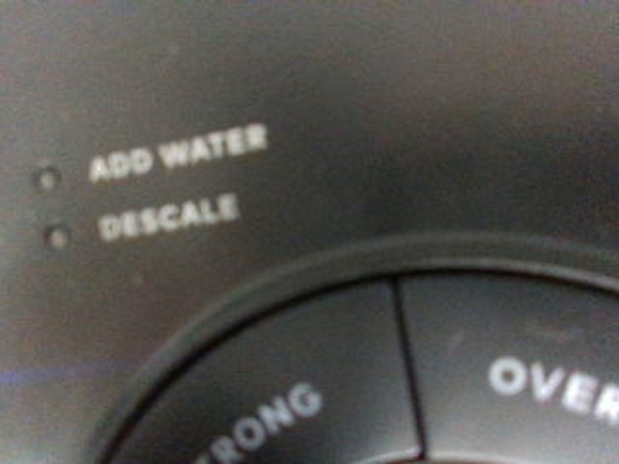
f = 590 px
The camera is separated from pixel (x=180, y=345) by 4.6 centimetres.
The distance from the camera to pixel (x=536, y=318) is 4.0 centimetres.
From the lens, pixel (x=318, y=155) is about 4.3 centimetres away.
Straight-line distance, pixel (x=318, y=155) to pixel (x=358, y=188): 0.4 centimetres.
